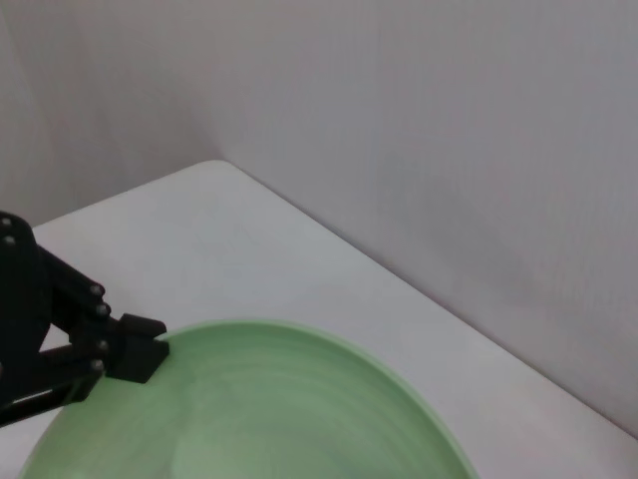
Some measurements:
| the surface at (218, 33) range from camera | 633 mm |
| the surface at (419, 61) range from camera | 455 mm |
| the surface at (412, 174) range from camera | 515 mm |
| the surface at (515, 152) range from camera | 425 mm |
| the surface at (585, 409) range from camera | 470 mm |
